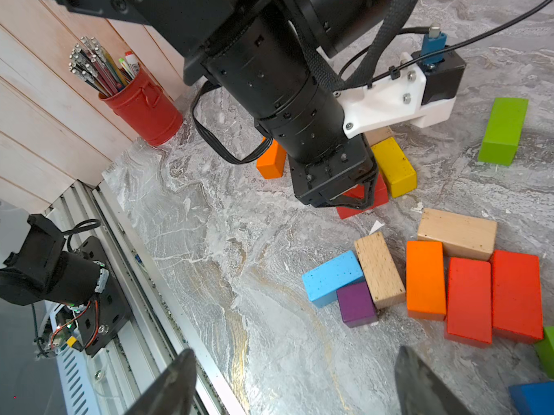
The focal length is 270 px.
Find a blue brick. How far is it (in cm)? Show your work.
Pixel: (339, 271)
Edges: (307, 293), (359, 266)
Apparent size = sqrt((359 - 307)^2 + (293 - 266)^2) = 59 px
Actual size: about 5.7 cm
Depth = focal length * actual size / apparent size = 270 * 5.7 / 59 = 26.1 cm
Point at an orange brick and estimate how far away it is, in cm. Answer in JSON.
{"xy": [425, 288], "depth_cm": 23.2}
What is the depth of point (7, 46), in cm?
46.6
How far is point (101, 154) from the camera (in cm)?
62.1
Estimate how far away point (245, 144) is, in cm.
46.1
